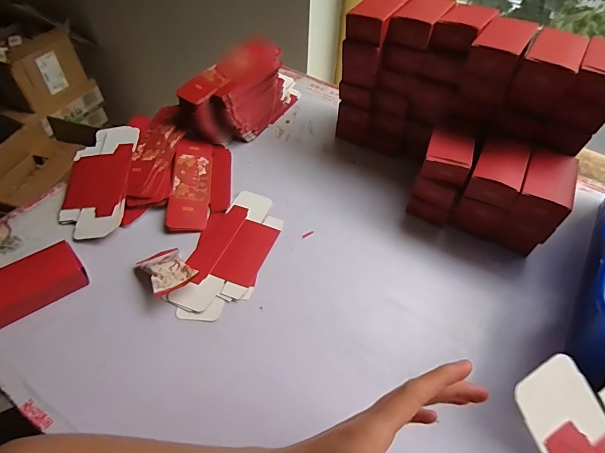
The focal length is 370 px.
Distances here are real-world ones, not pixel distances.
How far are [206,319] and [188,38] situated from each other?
5.382 ft

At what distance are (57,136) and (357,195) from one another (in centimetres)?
145.2

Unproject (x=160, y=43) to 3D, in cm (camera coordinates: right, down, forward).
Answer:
(-63.3, -81.3, 164.8)

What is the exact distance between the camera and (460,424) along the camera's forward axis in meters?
0.327

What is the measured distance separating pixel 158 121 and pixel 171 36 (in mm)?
1312

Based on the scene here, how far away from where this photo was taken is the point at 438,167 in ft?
1.435

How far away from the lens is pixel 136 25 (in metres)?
1.559

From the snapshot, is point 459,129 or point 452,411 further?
point 459,129

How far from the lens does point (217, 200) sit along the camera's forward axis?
50.7 centimetres

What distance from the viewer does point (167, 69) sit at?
171.3cm

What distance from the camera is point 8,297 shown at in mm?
366

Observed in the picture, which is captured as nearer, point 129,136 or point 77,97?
point 129,136

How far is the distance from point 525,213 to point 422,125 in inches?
7.24

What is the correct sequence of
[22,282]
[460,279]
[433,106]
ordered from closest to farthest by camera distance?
[22,282] < [460,279] < [433,106]

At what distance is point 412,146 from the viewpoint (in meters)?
0.539

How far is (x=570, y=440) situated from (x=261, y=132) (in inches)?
20.97

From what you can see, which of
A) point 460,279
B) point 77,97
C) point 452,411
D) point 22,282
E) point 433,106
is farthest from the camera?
point 77,97

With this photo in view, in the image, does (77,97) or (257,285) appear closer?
(257,285)

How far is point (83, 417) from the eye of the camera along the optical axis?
336mm

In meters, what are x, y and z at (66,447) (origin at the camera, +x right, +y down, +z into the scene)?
(-0.167, 0.156, 0.262)

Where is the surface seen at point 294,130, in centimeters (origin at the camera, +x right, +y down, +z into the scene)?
(-1.4, -16.1, 61.9)

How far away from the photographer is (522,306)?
0.409 m

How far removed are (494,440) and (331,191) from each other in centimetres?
33.6
